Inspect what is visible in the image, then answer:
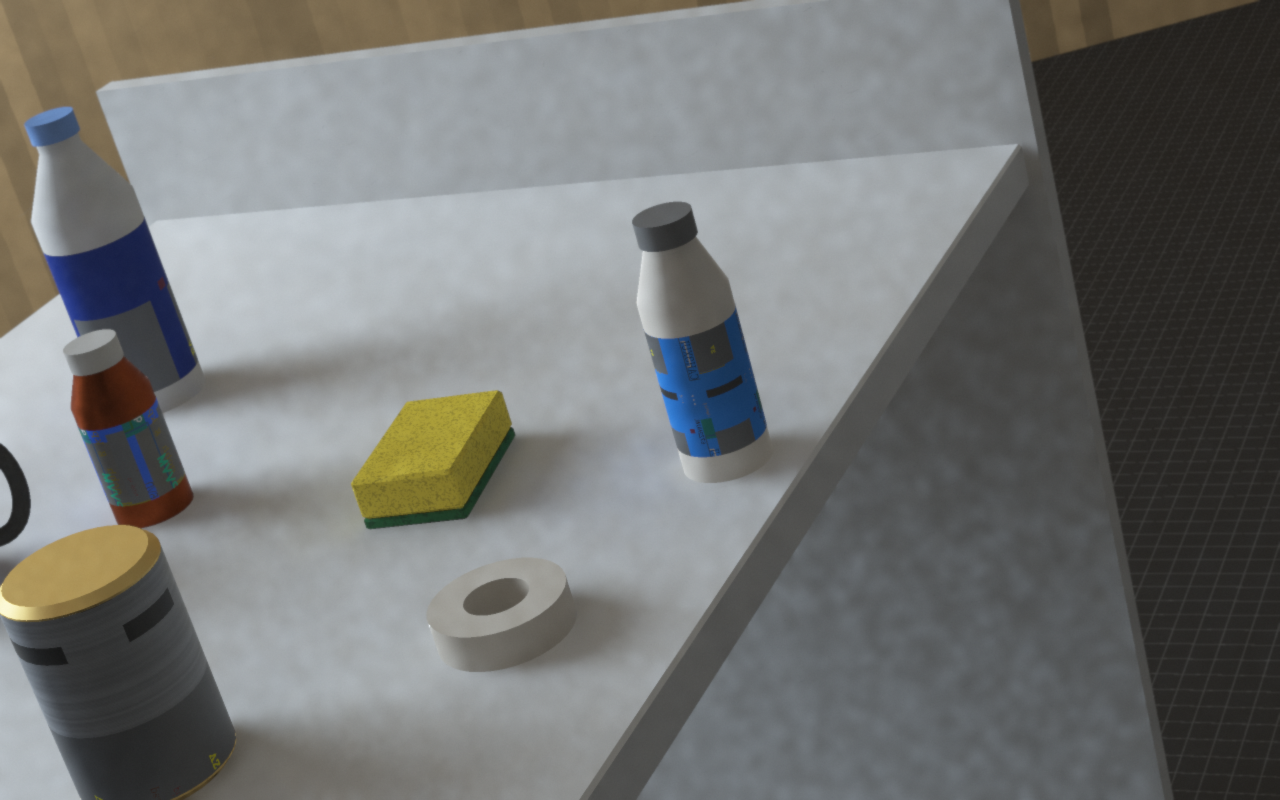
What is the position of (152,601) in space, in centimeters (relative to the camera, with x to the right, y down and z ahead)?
(-20.9, 8.6, 97.8)

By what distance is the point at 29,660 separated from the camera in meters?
0.977

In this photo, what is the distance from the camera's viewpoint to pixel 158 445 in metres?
1.265

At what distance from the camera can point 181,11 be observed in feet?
12.411

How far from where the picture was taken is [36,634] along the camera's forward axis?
96.4 centimetres

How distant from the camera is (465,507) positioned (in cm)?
118.1

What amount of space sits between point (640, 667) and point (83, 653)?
24.0cm

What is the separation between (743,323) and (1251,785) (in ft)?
3.130

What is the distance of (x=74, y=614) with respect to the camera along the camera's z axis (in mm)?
958

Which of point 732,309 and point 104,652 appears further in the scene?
point 732,309

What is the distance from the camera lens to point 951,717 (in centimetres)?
170.8

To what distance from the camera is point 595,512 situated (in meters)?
1.151

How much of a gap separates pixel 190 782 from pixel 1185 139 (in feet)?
8.810

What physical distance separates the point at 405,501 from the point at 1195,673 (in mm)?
1237

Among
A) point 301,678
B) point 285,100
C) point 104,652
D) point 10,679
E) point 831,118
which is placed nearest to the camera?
point 104,652

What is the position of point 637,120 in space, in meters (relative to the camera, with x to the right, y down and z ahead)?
(-0.002, -0.191, 1.561)

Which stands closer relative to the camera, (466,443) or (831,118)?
(466,443)
